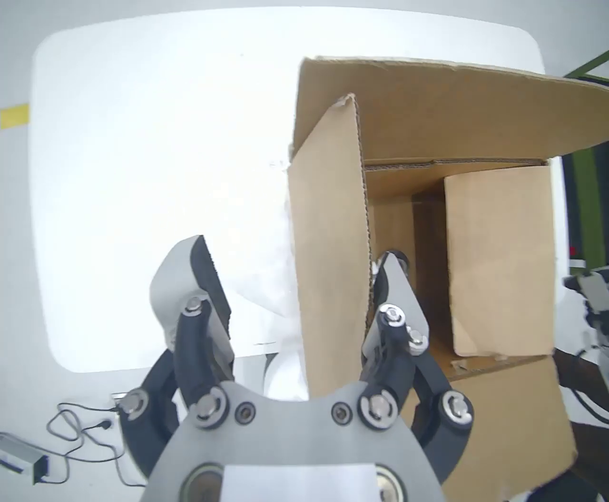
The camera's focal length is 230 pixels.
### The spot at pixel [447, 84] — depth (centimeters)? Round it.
12 centimeters

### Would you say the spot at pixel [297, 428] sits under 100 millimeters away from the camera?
yes

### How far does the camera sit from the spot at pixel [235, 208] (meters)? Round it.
0.34 meters

